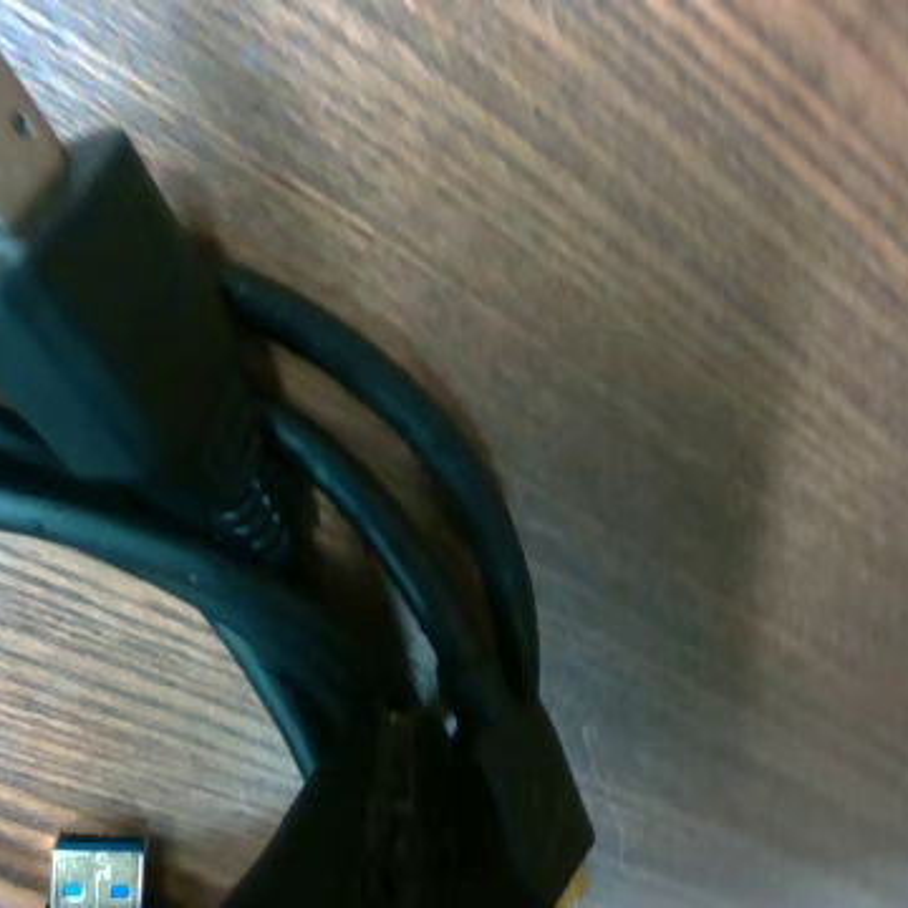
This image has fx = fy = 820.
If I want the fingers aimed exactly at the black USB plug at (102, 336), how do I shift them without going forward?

That's 2.2 centimetres left and 5.3 centimetres up.

